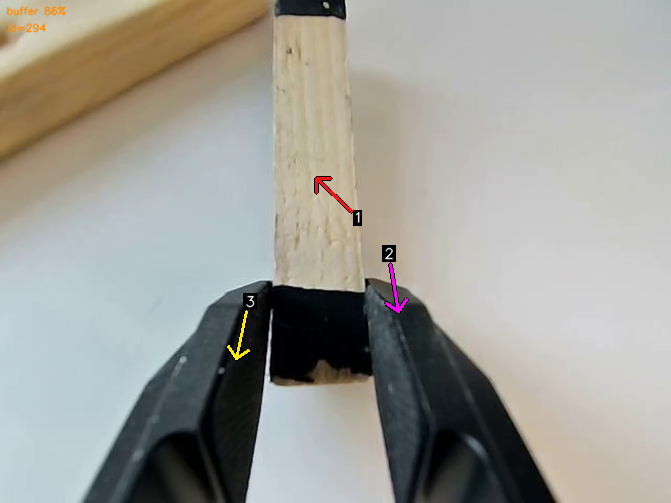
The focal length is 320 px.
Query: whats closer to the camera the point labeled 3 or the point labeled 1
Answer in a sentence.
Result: Checking the point labeled 3 against the point labeled 1, the one with less depth is the point labeled 3.
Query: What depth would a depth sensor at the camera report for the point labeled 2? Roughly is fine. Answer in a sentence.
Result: The point labeled 2 lies at roughly 3 in from the camera.
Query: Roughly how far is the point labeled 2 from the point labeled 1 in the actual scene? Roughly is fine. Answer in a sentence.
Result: The distance separating the point labeled 2 and the point labeled 1 is roughly 2 in.
